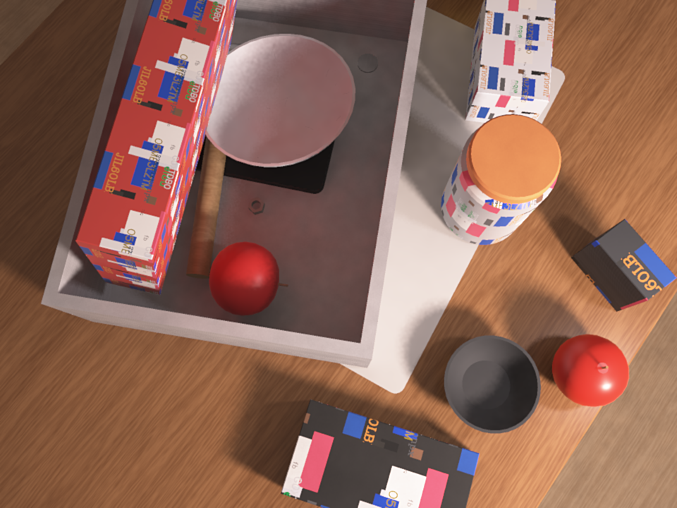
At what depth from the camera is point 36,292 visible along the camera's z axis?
69.0 cm

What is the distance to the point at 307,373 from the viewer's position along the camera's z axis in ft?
2.187

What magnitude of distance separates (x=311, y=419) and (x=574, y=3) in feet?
1.915

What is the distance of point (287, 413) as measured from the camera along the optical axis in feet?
2.155

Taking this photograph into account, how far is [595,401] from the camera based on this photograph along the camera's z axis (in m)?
0.609

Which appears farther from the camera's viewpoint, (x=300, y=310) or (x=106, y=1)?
(x=106, y=1)

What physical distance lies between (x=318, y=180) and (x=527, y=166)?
0.240 metres

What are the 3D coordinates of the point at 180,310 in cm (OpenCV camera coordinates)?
(-17.0, 6.1, 68.1)

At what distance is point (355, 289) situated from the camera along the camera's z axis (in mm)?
684

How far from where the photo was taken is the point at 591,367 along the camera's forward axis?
0.601 m

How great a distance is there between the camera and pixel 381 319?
679 millimetres

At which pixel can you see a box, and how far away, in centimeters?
(374, 464), 60.6 centimeters

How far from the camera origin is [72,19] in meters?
0.771

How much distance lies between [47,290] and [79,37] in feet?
1.176

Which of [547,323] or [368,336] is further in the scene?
[547,323]

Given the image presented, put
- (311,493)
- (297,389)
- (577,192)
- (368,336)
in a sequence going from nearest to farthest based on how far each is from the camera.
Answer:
(368,336) → (311,493) → (297,389) → (577,192)

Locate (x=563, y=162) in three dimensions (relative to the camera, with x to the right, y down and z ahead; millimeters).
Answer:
(257, -104, 720)

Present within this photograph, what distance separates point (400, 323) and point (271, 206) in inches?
7.62
